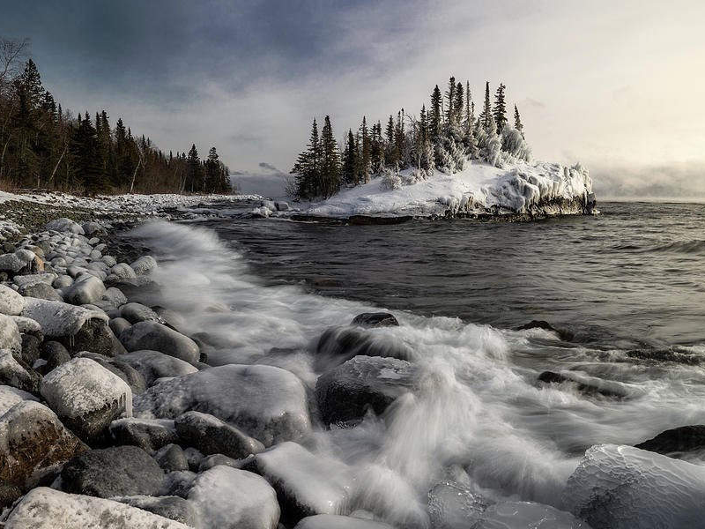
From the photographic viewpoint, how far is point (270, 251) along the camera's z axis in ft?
51.6

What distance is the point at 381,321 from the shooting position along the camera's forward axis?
5.97 meters

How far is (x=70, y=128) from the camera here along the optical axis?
48462mm

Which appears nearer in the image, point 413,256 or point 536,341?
point 536,341

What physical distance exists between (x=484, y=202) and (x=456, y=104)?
88.6ft

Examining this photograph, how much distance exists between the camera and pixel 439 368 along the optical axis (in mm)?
4416

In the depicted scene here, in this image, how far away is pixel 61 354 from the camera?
3.59 metres

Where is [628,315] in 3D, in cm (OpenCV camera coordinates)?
(483, 89, 702)

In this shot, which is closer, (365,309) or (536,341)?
(536,341)

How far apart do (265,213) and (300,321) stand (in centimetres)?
3049

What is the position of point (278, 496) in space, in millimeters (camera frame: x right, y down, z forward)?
(-401, 1268, 2222)

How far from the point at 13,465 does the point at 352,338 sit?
3518 millimetres

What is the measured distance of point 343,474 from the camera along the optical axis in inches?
101

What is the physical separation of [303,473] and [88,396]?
1407 mm

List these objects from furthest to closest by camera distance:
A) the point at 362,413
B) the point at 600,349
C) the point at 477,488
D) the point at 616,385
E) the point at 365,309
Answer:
the point at 365,309 → the point at 600,349 → the point at 616,385 → the point at 362,413 → the point at 477,488

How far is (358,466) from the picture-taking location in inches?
109

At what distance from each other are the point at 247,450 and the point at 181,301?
5.43 m

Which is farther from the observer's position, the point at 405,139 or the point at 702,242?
the point at 405,139

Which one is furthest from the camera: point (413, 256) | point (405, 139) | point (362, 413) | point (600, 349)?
point (405, 139)

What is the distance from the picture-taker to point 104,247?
37.8 ft

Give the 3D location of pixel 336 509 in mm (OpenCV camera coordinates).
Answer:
(-90, 1370, 2275)

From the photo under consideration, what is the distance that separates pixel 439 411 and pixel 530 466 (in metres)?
0.86

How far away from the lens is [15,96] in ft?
130
